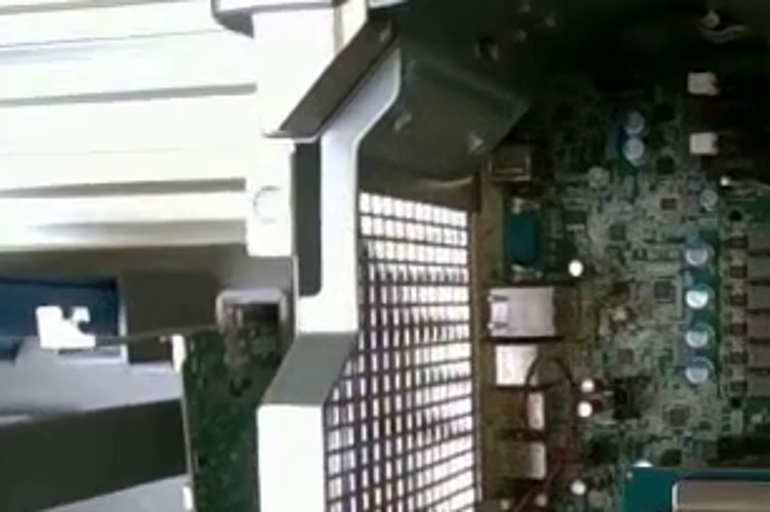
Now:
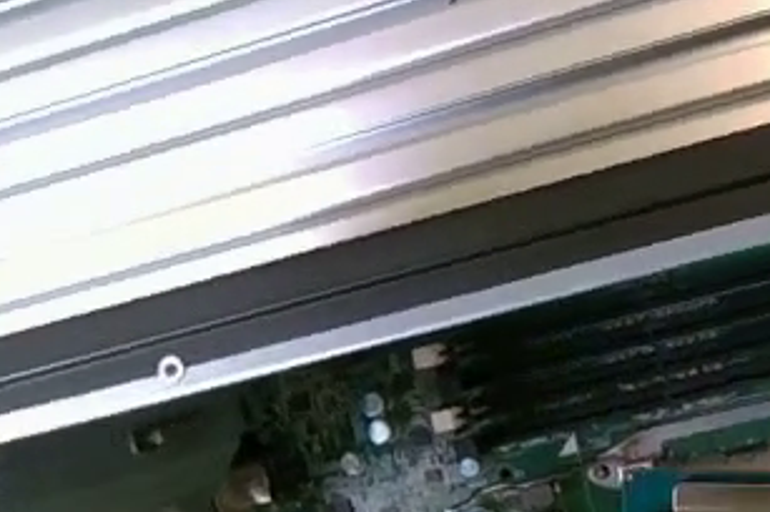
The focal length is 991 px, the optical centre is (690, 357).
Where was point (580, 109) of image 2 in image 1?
out of view
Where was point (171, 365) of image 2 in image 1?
out of view
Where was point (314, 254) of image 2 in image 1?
out of view
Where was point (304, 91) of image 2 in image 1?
out of view
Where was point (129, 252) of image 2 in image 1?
out of view
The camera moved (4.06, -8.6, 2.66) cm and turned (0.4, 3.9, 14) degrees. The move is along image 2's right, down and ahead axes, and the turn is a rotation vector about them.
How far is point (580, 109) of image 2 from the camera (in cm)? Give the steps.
In image 1: out of view, so can't triangulate
Depth ≈ 33.8 cm
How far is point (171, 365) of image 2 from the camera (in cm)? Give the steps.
In image 1: out of view, so can't triangulate
Depth ≈ 17.3 cm
